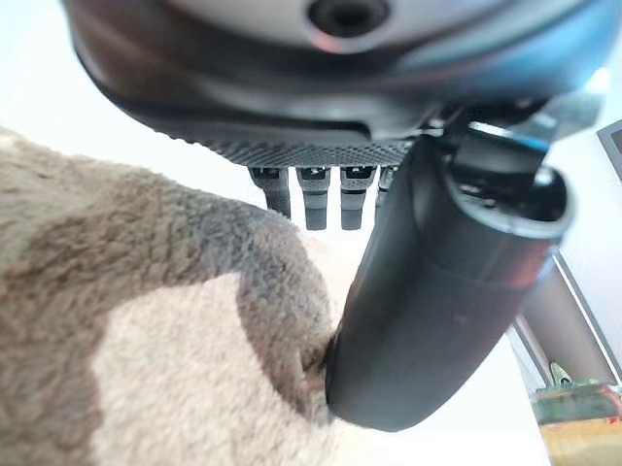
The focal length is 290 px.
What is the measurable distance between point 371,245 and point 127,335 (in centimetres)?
6.8

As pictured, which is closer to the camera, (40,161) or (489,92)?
(489,92)

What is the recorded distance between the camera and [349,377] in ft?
0.28

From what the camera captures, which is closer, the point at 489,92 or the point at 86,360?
the point at 489,92

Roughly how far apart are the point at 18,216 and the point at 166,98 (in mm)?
55

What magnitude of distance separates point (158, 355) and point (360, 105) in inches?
3.08

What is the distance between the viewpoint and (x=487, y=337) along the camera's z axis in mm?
65

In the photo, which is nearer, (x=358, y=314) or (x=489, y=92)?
(x=489, y=92)

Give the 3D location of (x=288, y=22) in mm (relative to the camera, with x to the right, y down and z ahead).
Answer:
(-5, -32, 42)

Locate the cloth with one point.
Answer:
[147, 350]

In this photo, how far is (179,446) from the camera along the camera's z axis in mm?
72

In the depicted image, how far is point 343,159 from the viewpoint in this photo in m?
0.08

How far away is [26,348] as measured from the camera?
0.06 meters

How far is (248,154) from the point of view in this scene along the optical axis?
79mm

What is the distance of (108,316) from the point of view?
0.264ft

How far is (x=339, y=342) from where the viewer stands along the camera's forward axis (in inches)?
3.45

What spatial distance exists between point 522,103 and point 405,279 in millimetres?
37

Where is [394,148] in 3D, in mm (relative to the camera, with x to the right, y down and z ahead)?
(16, -22, 65)
